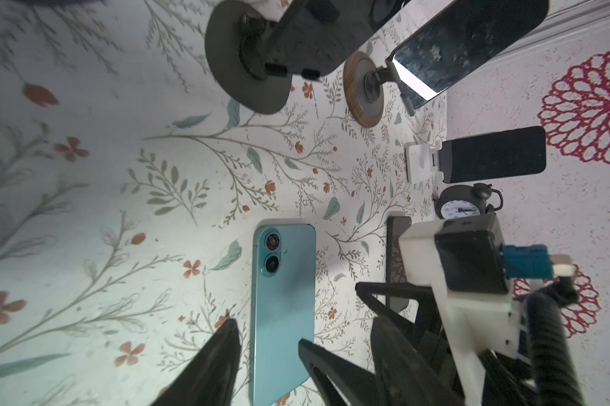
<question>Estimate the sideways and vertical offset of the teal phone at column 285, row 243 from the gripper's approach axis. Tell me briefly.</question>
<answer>Move the gripper 1.9 centimetres left and 4.3 centimetres down.</answer>
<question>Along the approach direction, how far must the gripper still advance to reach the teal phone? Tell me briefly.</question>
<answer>Close to 11.3 centimetres.</answer>
